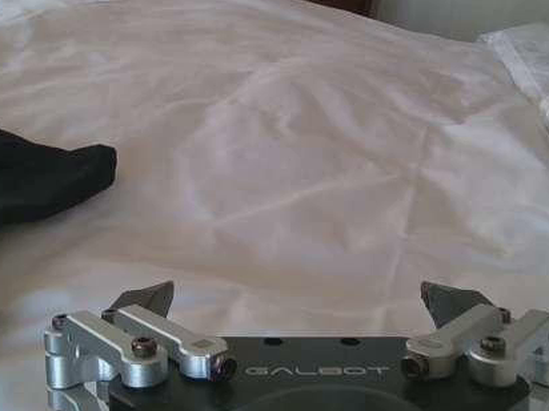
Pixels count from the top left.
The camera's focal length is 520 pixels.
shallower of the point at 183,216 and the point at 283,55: The point at 183,216
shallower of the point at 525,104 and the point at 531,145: The point at 531,145
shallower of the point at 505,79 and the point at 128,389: The point at 128,389
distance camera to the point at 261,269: 0.412 meters
